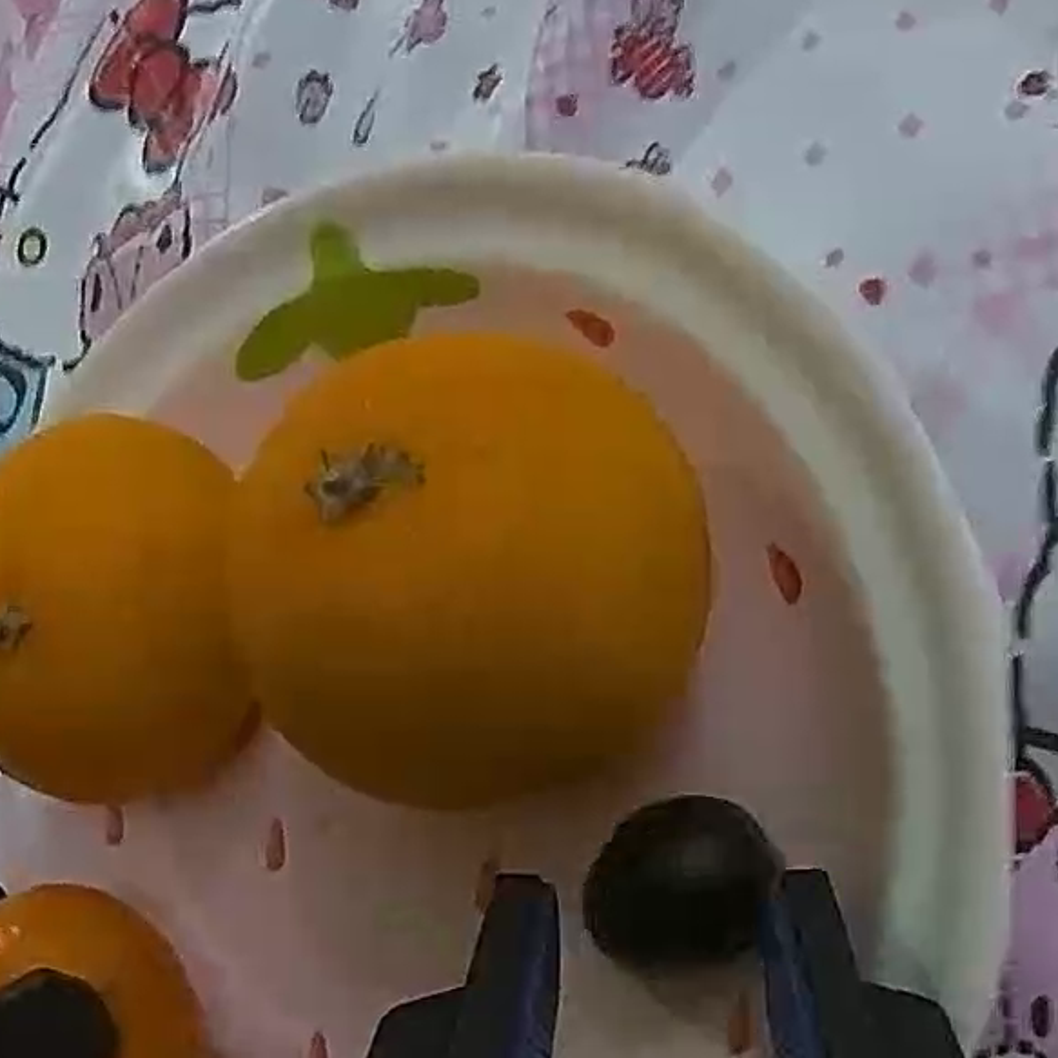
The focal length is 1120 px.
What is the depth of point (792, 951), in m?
0.105
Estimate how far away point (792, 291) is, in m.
0.132
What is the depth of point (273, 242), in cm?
17.7
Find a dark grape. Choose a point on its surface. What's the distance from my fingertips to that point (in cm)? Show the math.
Where the fingertips would meet: at (664, 937), depth ≈ 12.9 cm
Dark grape: at (675, 884), depth ≈ 13.1 cm
Forward = object depth − fingertip depth = 13.1 − 12.9 = 0.2 cm
Right of the fingertips ≈ 0.1 cm
Down from the fingertips ≈ -0.6 cm
Total distance = √(forward² + right² + down²) = √(0.2² + 0.1² + (-0.6)²) = 0.6 cm
